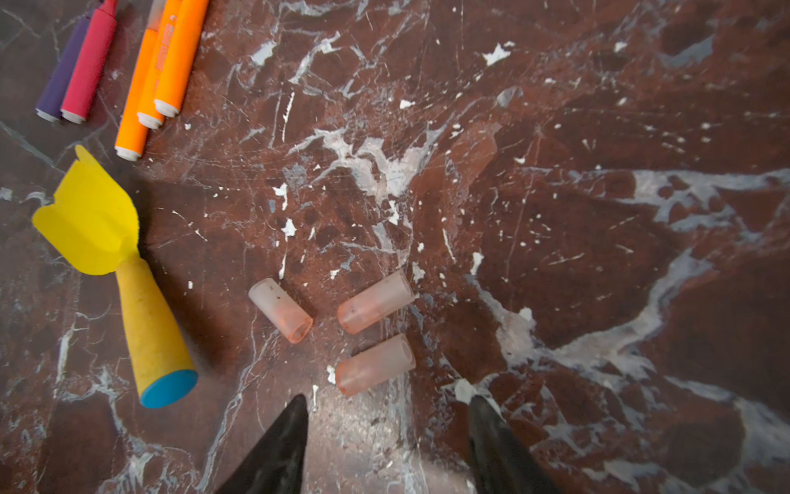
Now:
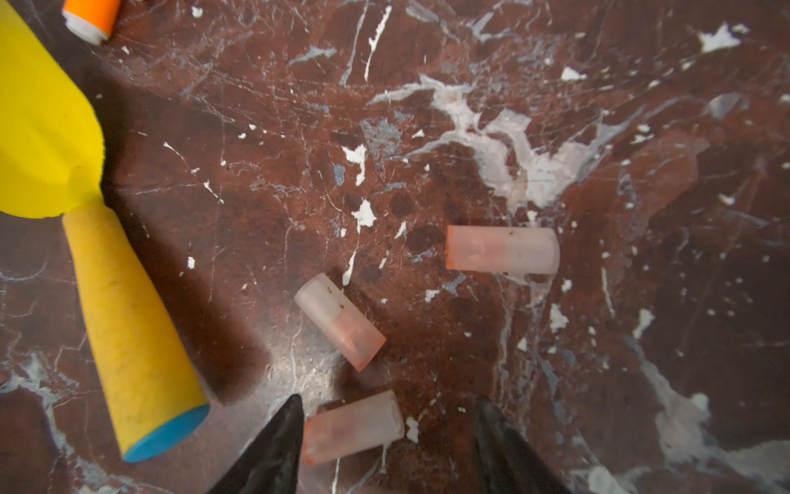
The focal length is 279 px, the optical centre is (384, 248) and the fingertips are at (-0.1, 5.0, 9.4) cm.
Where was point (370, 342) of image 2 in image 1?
[296, 319]
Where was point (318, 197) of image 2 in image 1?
[261, 223]
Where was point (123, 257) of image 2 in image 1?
[147, 286]
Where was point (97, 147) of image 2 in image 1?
[135, 222]
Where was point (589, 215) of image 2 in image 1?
[429, 194]
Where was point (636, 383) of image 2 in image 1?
[478, 308]
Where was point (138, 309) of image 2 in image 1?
[153, 314]
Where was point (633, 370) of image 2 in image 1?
[475, 299]
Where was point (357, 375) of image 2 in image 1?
[291, 342]
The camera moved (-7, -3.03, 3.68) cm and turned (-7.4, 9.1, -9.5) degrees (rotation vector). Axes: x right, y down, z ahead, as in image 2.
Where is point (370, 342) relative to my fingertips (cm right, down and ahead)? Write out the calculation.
In image 1: (296, 319)
Lens distortion: small
With the camera's turn undone = (296, 319) rotated by (7.4, -9.1, 9.5) degrees = (239, 265)
Disparity in x = 239 − 370 = -131 px
Pixels from centre = 239 − 384 = -145 px
Depth = (focal length × move right − pixels from centre × move ahead) / disparity = (279 × (-7) − (-145) × 3.68) / (-131) = (-1953 − (-533.6)) / (-131) = -1419.4 / (-131) = 10.8 cm
Right of the camera ≈ -0.6 cm
Down from the camera ≈ 3.4 cm
From the fingertips = (right, down, depth) − fingertips = (-0.6, 3.4, 10.8) − (-0.1, 5.0, 9.4) = (-0.5, -1.6, 1.4) cm
Would closing now pinch that exact spot? no
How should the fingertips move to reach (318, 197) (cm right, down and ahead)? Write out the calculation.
In image 1: (261, 223)
Lens distortion: small
With the camera's turn undone = (261, 223) rotated by (7.4, -9.1, 9.5) degrees = (209, 156)
Disparity in x = 209 − 318 = -109 px
Pixels from centre = 209 − 384 = -175 px
Depth = (focal length × move right − pixels from centre × move ahead) / disparity = (279 × (-7) − (-175) × 3.68) / (-109) = (-1953 − (-644)) / (-109) = -1309 / (-109) = 12.0 cm
Right of the camera = (x − centre x) × depth / focal length = (318 − 384) × 12.0 / 279 = -2.8 cm
Down from the camera = (y − centre y) × depth / focal length = (197 − 248) × 12.0 / 279 = -2.2 cm
From the fingertips = (right, down, depth) − fingertips = (-2.8, -2.2, 12.0) − (-0.1, 5.0, 9.4) = (-2.7, -7.2, 2.6) cm
Would closing now pinch that exact spot? no
